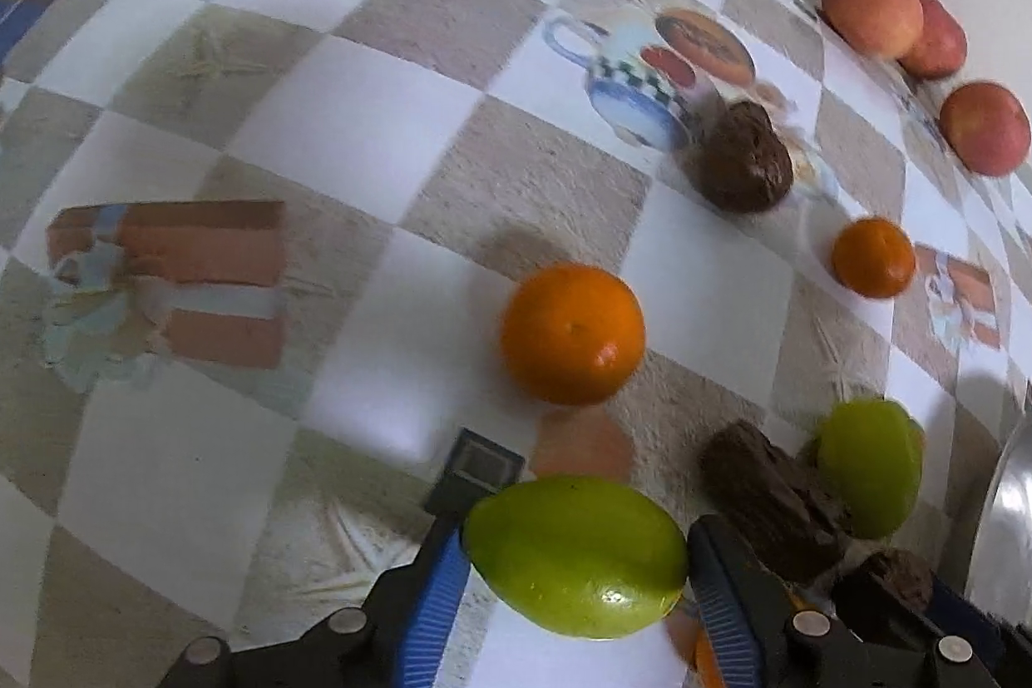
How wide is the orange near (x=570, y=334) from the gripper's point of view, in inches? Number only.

1.4

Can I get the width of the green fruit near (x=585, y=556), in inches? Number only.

1.9

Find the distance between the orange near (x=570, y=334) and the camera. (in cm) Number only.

11.7

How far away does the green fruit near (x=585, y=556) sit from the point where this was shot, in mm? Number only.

100

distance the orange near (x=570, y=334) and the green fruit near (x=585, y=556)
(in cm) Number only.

5.0

